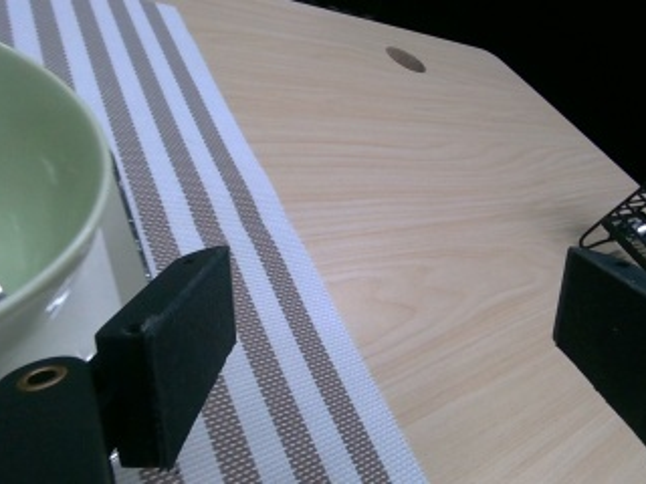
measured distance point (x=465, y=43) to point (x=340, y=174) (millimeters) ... 1576
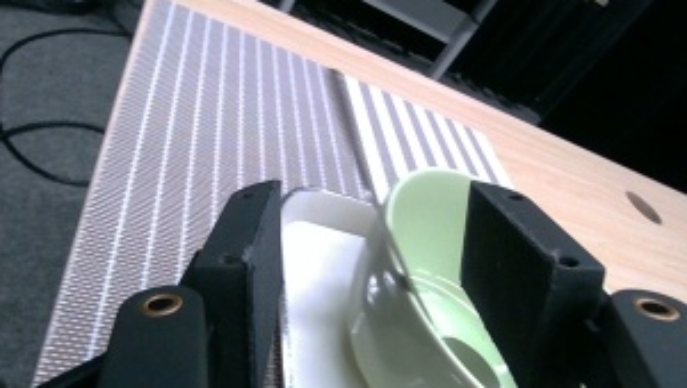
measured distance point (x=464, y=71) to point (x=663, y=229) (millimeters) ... 2160
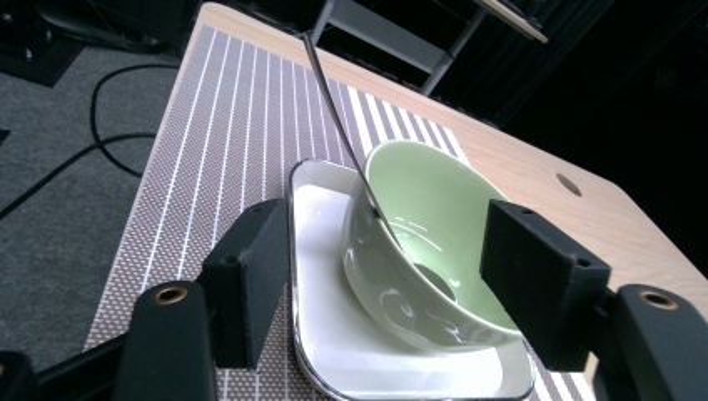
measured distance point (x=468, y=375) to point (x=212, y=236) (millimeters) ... 161
